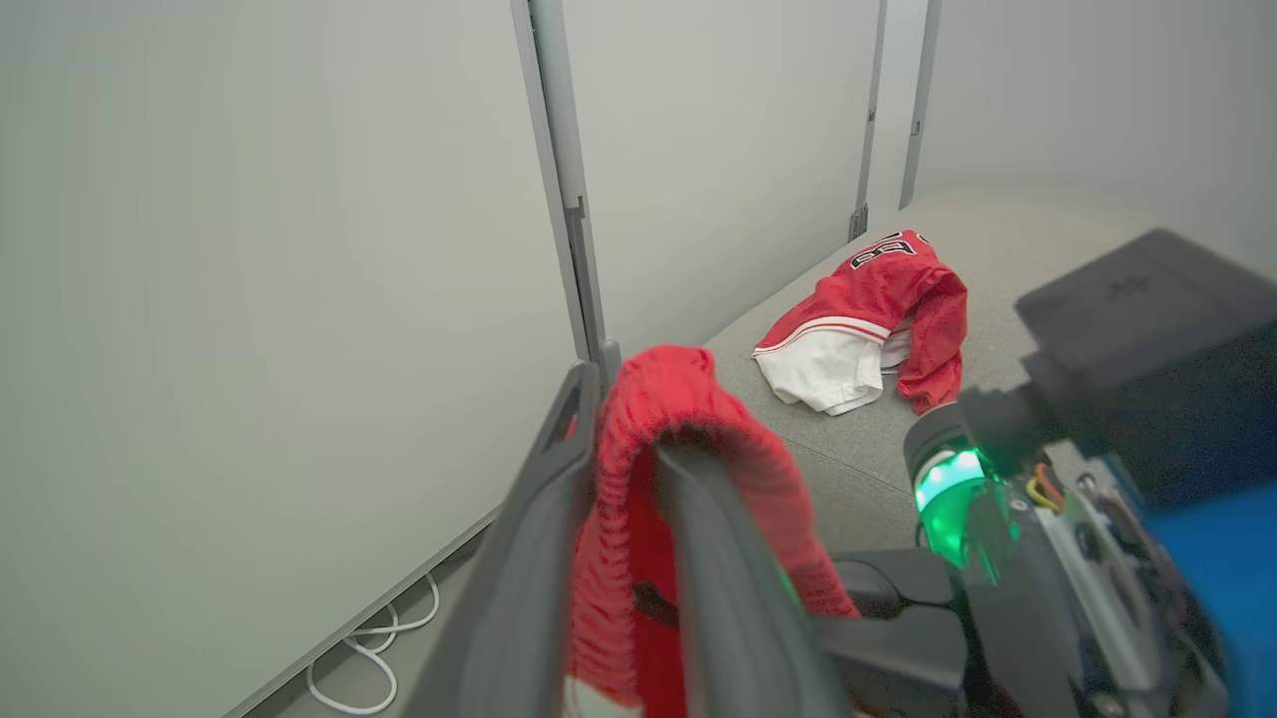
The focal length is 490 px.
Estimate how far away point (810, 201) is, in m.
1.255
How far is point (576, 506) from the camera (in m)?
0.071
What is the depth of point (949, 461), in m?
0.154
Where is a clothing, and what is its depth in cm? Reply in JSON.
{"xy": [826, 350], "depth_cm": 48.5}
